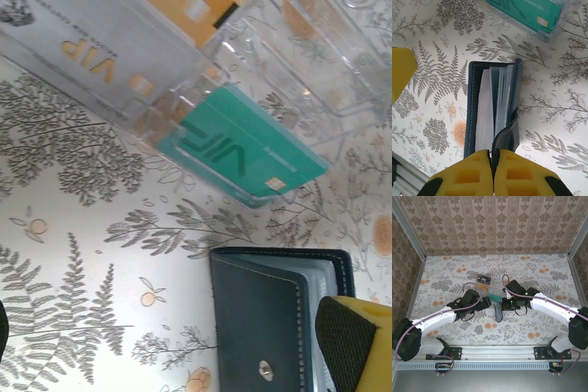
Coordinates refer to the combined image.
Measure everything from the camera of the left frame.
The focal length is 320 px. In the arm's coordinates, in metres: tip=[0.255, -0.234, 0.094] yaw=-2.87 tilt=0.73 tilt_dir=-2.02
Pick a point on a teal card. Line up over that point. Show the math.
Teal card: at (242, 150)
Spot straight below the gripper: (81, 274)
Offset right in the picture: about 0.082 m
Offset up in the picture: about 0.066 m
Picture right, in the arm's axes = (cos(yaw), sin(yaw)) = (cos(-2.87), sin(-2.87)) = (-0.963, -0.268)
Picture up, in the arm's axes = (-sin(yaw), cos(yaw)) = (0.268, -0.963)
Move = offset right * picture right + offset up * picture up = 0.082 * (-0.963, -0.268) + 0.066 * (0.268, -0.963) = (-0.061, -0.086) m
New position = tip + move = (0.255, -0.234) + (-0.061, -0.086) = (0.194, -0.320) m
Distance to move = sqrt((-0.061)^2 + (-0.086)^2) = 0.105 m
Lined up before moving (within 0.02 m)? 0.105 >= 0.02, so no
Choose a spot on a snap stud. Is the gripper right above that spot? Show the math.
Snap stud: at (264, 370)
Spot straight below the gripper: (81, 274)
Offset right in the picture: about 0.080 m
Offset up in the picture: about -0.048 m
Picture right, in the arm's axes = (cos(yaw), sin(yaw)) = (cos(-2.87), sin(-2.87)) = (-0.963, -0.268)
Picture up, in the arm's axes = (-sin(yaw), cos(yaw)) = (0.268, -0.963)
Move = offset right * picture right + offset up * picture up = 0.080 * (-0.963, -0.268) + (-0.048) * (0.268, -0.963) = (-0.090, 0.025) m
New position = tip + move = (0.255, -0.234) + (-0.090, 0.025) = (0.165, -0.209) m
Distance to move = sqrt((-0.090)^2 + 0.025^2) = 0.093 m
Lined up (within 0.02 m)? 0.093 >= 0.02, so no
